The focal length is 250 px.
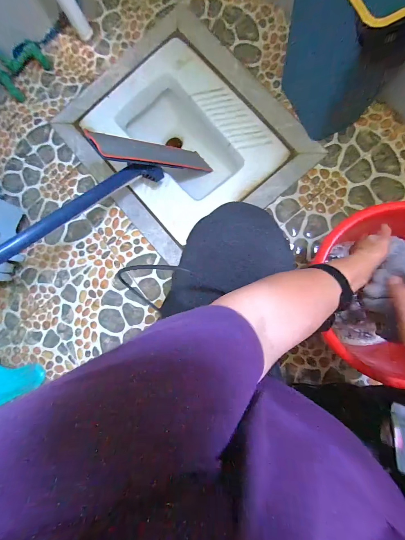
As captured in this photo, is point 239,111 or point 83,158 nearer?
point 239,111

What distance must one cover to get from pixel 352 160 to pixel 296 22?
0.402 m

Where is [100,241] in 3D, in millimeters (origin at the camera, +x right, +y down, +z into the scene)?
(-339, -96, 825)

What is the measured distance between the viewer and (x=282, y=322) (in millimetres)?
264

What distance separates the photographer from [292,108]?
786mm

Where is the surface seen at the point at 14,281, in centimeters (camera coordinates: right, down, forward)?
(-64.5, 3.9, 85.1)

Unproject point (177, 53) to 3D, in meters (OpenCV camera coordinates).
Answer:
(-0.089, -0.766, 0.879)

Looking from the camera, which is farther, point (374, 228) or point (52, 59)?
point (52, 59)

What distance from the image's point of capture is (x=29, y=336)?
831 millimetres

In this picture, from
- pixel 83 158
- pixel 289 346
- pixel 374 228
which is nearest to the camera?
pixel 289 346

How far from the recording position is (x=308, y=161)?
76.2cm

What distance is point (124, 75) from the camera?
89.5cm

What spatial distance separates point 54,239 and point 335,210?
91.1 centimetres

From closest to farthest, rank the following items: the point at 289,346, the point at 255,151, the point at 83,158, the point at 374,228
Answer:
the point at 289,346, the point at 374,228, the point at 255,151, the point at 83,158

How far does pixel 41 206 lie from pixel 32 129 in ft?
0.990

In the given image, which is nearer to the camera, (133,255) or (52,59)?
(133,255)

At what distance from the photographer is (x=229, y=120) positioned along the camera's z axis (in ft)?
2.626

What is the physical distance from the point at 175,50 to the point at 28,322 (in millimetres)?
1072

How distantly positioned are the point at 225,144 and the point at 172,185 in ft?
0.735

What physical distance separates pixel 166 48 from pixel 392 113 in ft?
2.547

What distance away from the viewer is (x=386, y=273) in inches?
13.76

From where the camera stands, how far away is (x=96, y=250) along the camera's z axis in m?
0.824

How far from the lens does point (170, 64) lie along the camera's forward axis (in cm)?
88.7
